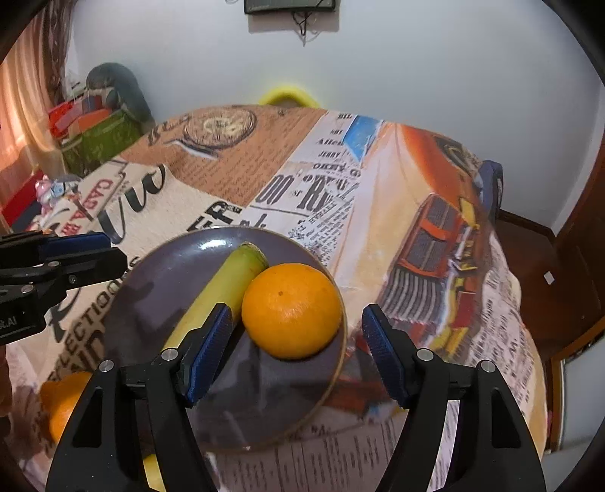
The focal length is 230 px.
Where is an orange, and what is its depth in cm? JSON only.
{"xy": [291, 309], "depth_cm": 13.3}
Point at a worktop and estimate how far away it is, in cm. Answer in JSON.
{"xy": [378, 242], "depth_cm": 21.1}
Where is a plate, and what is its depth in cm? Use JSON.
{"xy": [158, 302], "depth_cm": 17.5}
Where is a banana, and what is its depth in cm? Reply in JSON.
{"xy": [223, 291], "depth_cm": 15.2}
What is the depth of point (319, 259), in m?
0.209
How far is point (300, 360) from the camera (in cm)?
14.9
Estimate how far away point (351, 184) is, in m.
0.266
